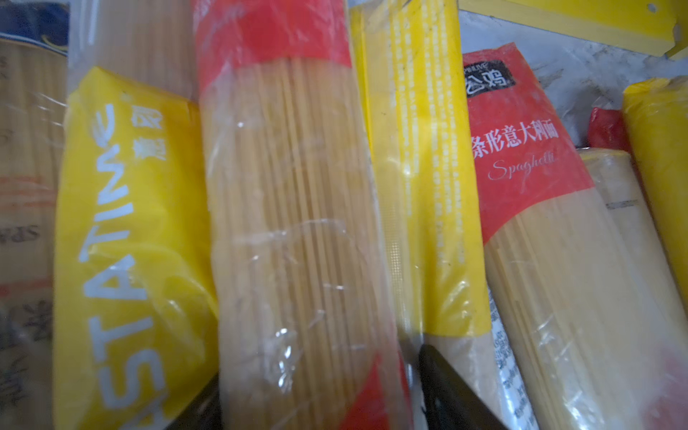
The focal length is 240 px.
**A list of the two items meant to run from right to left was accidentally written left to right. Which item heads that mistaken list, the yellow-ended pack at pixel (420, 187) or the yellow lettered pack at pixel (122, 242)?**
the yellow lettered pack

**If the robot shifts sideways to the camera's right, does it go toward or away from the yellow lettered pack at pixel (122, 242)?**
away from

